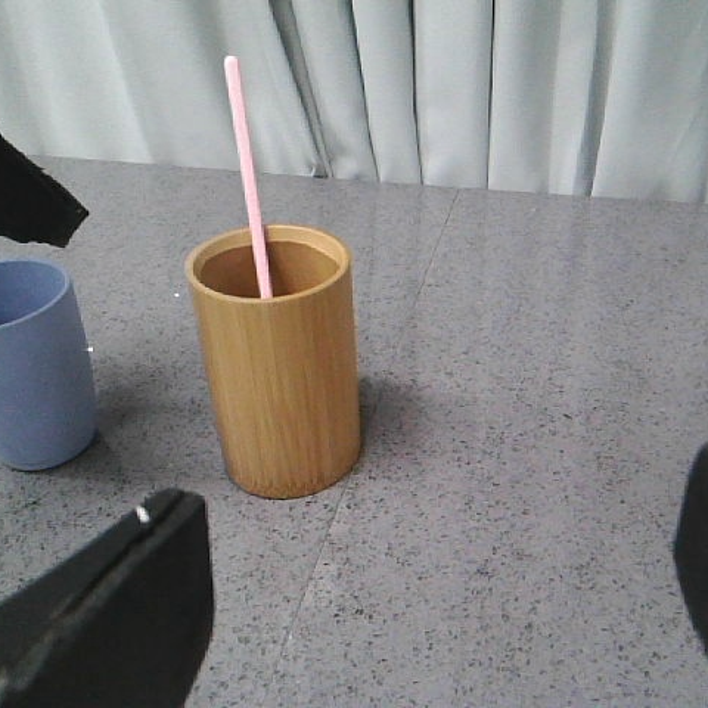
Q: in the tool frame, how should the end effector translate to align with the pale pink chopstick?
Translate 96 millimeters left and 62 millimeters up.
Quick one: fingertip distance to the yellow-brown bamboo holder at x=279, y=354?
It measures 244 millimeters.
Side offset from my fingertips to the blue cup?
Something like 211 millimeters left.
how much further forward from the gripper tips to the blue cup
Approximately 249 millimeters.
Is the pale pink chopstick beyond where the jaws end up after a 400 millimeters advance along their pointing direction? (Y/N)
N
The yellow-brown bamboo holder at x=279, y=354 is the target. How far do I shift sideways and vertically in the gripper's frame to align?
You'd move 74 millimeters left and 59 millimeters down.
